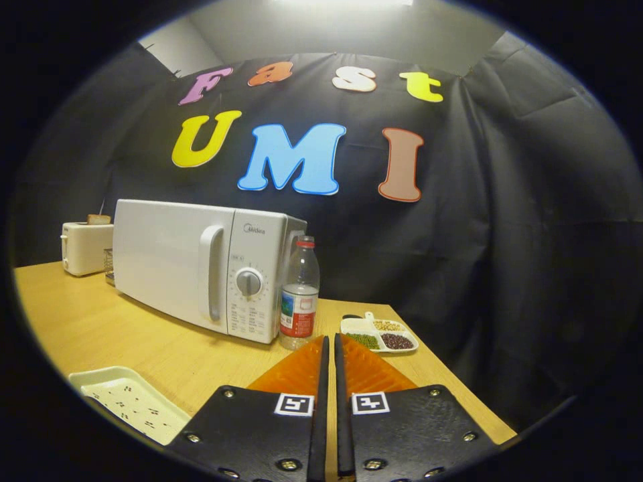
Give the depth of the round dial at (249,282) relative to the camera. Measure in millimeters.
307 mm.
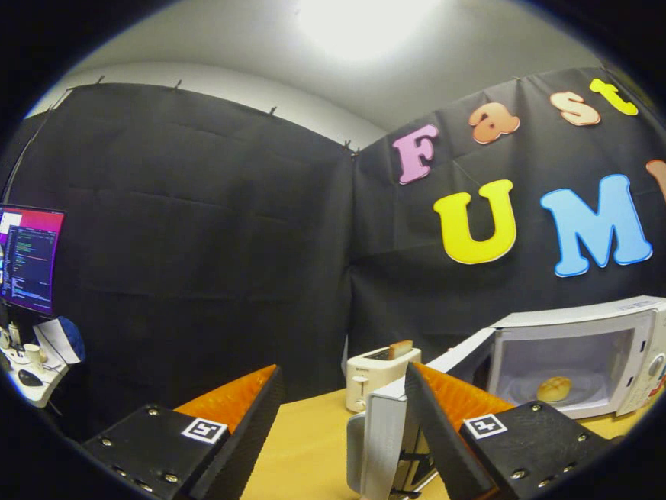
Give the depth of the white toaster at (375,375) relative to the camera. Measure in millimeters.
420 mm.
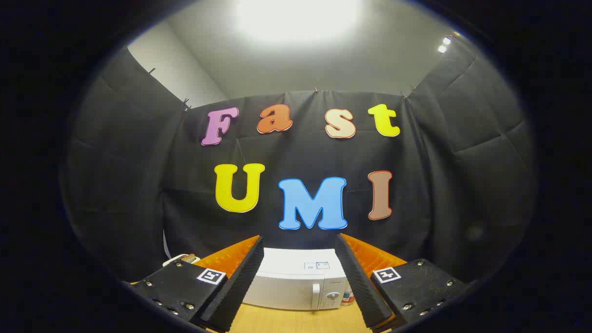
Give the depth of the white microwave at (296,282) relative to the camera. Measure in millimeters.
353 mm.
